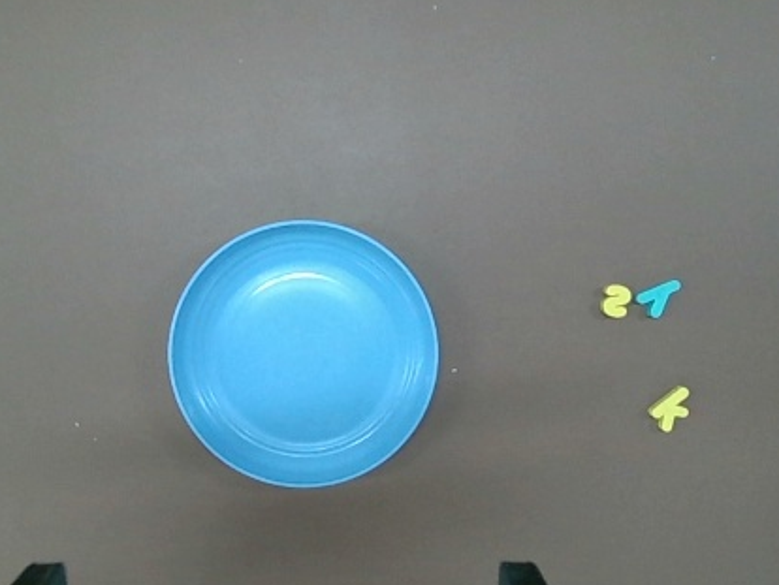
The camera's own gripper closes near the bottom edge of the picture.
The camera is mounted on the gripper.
Prompt: Measure the gap from the fingertips to the blue plate @ (302, 350). Use millimetres. No need to be exact. Number only.
Response: 389

